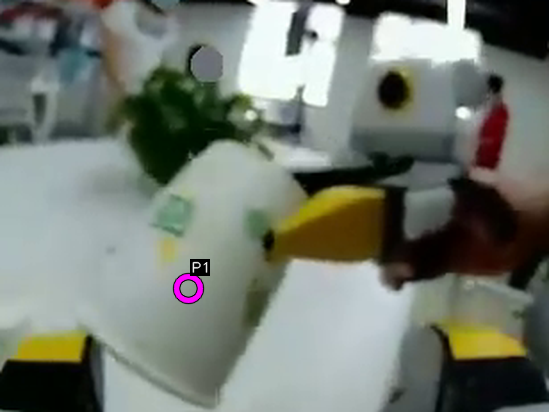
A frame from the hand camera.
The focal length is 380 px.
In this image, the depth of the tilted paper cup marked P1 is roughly 4 inches.
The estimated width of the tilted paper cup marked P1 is 2 inches.
